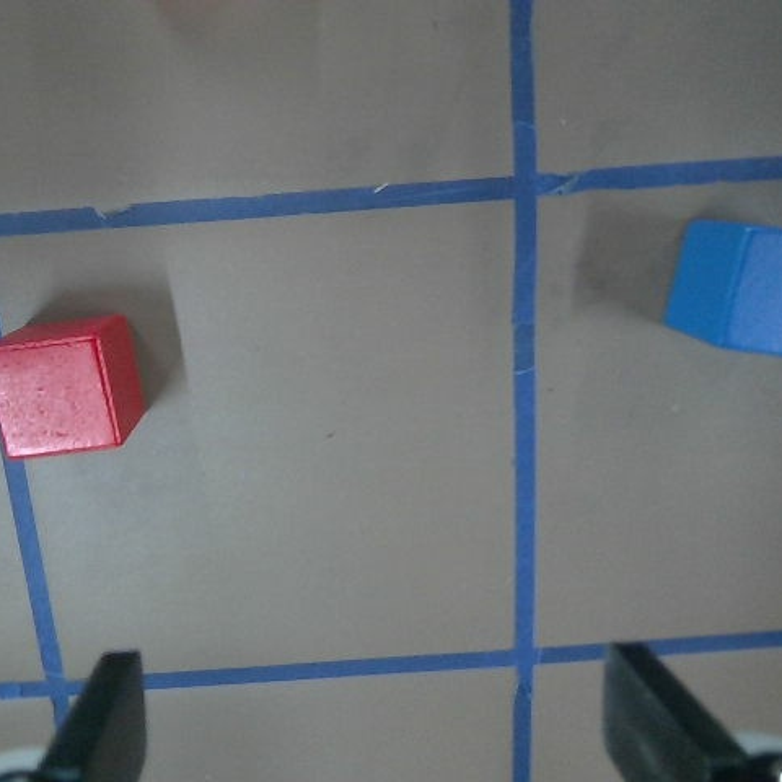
[request] To carry the blue block @ x=753, y=284 over to the red block @ x=61, y=378, should the arm head toward the left side of the frame?
[reply] yes
[request] If the blue block @ x=753, y=284 tows the red block @ x=61, y=378 behind it, which way is the pair heading in the image, left or right?
[reply] right
